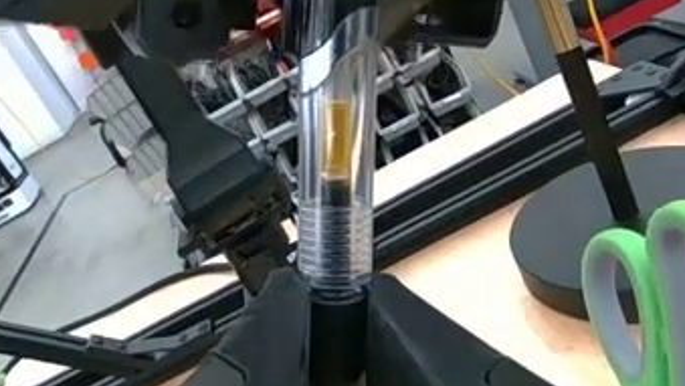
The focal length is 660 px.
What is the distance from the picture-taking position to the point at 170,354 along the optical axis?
55.7cm

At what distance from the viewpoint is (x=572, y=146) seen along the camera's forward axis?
558 mm

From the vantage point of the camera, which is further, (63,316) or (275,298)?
(63,316)

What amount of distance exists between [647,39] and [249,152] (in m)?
2.286

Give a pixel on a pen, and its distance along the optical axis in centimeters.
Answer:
(332, 166), 9.6 centimeters

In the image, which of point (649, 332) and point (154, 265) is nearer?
point (649, 332)

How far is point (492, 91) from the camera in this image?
8.902 feet

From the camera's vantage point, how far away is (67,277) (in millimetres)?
3409

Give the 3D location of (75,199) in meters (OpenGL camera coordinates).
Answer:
(-2.027, -0.048, -4.777)

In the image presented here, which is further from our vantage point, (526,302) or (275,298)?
(526,302)

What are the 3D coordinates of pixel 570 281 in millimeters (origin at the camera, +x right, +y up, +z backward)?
(137, -54, -414)

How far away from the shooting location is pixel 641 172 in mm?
470

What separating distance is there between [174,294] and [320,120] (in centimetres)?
63.4

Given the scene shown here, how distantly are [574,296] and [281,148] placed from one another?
183.3 centimetres

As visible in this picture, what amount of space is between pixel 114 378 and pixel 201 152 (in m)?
0.225

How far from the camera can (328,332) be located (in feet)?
0.317

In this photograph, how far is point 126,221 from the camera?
379.2 cm

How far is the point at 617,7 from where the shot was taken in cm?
227.9
